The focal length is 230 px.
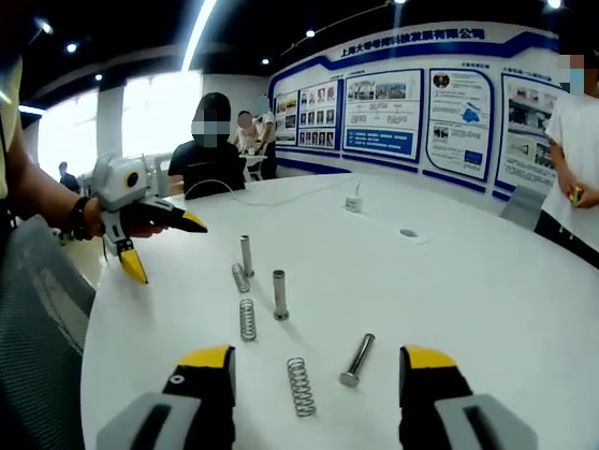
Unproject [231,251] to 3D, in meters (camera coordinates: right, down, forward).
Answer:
(-0.116, 0.044, 0.370)

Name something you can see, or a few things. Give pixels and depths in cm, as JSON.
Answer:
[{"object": "seated person", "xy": [214, 154], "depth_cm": 93.1}]

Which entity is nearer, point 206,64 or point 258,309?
point 258,309

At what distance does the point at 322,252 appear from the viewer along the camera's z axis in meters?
0.369

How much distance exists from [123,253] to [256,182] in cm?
74.5

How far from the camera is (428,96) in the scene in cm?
173.5

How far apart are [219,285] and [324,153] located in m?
3.365

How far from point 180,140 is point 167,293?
4704 millimetres

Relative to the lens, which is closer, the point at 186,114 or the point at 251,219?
the point at 251,219

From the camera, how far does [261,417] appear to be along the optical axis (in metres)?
0.123

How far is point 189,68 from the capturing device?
346.7 centimetres

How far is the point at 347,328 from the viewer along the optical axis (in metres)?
0.215

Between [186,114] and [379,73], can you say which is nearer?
[379,73]

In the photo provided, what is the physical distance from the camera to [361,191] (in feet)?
2.645

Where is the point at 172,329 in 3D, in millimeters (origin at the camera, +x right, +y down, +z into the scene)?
(-144, 111, 202)

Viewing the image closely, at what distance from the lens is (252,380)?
0.156 m

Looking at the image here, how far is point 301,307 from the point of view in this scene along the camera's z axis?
0.809 feet

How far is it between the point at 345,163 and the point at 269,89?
301.9cm
